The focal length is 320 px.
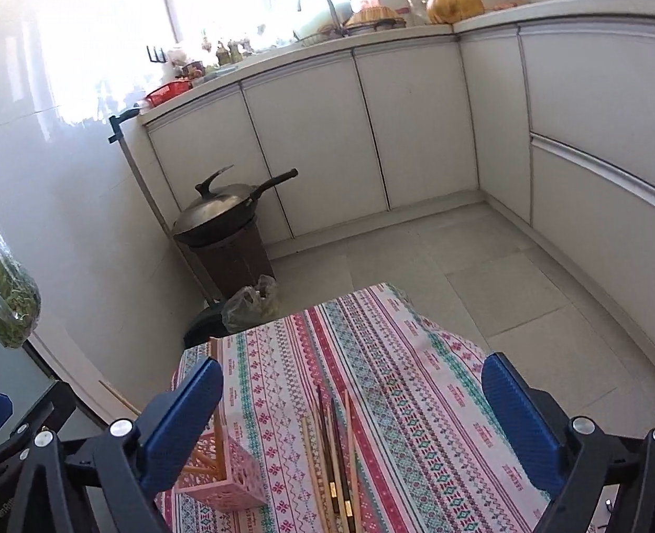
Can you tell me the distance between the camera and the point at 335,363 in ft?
1.597

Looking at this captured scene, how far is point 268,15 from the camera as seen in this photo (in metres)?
1.310

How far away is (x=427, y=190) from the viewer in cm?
124.5

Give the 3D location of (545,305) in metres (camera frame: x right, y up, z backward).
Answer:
(0.607, -0.108, -0.752)

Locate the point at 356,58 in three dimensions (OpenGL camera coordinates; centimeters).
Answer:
(8.7, 72.3, -95.3)

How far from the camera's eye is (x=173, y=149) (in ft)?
3.507

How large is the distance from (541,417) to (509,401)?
1.7cm

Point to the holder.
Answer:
(226, 473)

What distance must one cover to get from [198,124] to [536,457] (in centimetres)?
124.2

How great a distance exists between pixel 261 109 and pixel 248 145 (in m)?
0.137

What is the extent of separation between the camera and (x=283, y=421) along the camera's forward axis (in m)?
0.427

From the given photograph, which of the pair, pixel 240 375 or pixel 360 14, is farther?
pixel 360 14

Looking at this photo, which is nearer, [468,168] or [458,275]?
[458,275]

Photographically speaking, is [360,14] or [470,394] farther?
[360,14]

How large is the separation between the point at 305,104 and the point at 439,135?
0.519m

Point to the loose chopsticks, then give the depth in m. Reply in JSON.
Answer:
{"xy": [337, 475], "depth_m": 0.336}

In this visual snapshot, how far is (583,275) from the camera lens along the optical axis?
0.716 meters

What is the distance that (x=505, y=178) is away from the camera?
3.269 ft

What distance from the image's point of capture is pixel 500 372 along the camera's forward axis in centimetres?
9.1
